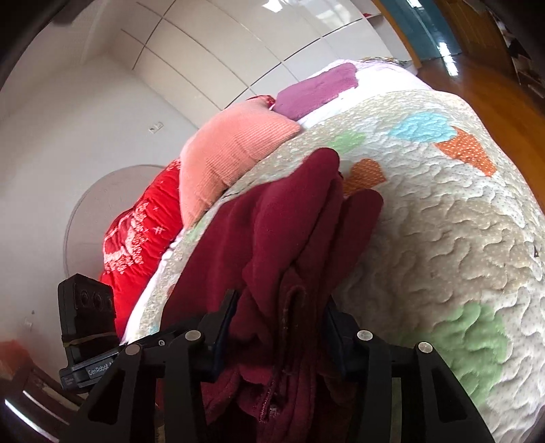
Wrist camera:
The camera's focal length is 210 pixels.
Say which is more distant from the camera: the spot at pixel x=228, y=197 or the spot at pixel x=422, y=311. Reply in plain English. -> The spot at pixel x=228, y=197 is the farther one.
In this picture, how far from the camera is the spot at pixel x=236, y=92? In centimeters, please. A rough figure will do. Reply in plain English. -> Approximately 167 cm.
In this photo, does the spot at pixel x=139, y=178 lie less than 300 cm from the point the shot was taken from? Write 1 for yes and 0 for no. -> 1
Is the spot at pixel x=271, y=123 at a shallower depth than the spot at pixel x=186, y=92? Write 1 for yes and 0 for no. -> 1
how far the spot at pixel x=368, y=167 from the spot at pixel x=271, y=123
In centimeters, please. A rough figure will do. Reply in plain English. -> Straight line: 31 cm.
What distance is the spot at pixel x=368, y=167 from the camera at? In centimeters, please. A rough figure will do. Reply in plain English. -> 22 cm or so.
